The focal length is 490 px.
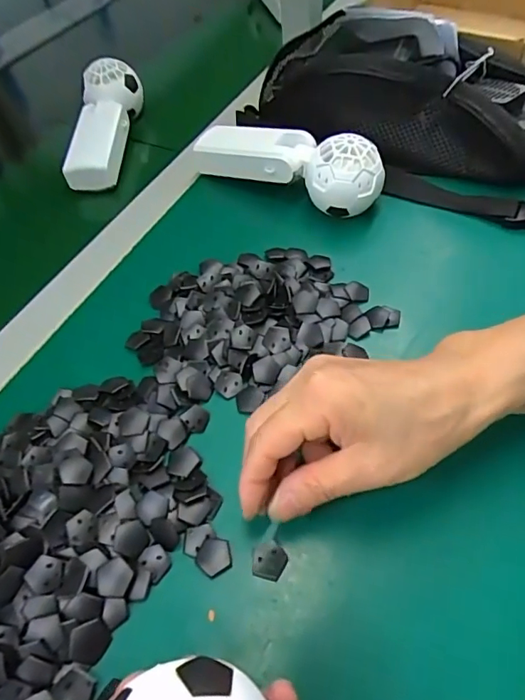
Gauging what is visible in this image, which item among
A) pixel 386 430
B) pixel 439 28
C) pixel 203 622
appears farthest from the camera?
pixel 439 28

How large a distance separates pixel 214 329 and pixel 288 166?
157mm

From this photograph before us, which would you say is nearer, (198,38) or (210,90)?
(198,38)

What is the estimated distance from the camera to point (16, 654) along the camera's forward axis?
23.0 centimetres

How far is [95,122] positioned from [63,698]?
481 mm

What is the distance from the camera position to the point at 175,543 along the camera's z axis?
264 mm

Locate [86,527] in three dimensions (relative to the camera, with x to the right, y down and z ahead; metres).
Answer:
(-0.097, 0.098, 0.267)

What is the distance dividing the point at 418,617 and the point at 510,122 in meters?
0.36

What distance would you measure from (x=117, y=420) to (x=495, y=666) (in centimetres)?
23.8

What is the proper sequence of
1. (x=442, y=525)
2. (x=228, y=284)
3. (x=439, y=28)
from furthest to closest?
(x=439, y=28) → (x=228, y=284) → (x=442, y=525)

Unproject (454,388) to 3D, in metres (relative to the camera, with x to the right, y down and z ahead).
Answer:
(0.090, 0.018, 0.227)

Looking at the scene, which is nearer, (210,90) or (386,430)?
(386,430)

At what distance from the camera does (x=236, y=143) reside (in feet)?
1.39

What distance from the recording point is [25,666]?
226mm

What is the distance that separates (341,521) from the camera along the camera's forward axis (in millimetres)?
271

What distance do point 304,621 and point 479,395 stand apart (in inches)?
5.56

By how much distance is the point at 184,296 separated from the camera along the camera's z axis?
14.35 inches

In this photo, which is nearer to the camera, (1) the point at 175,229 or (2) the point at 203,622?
(2) the point at 203,622

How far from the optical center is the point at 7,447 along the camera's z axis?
0.968 feet

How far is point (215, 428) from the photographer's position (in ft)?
1.00

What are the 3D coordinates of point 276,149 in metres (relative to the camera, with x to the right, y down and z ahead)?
(0.011, -0.164, 0.398)

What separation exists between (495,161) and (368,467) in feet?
1.03

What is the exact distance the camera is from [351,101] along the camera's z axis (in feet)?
1.49
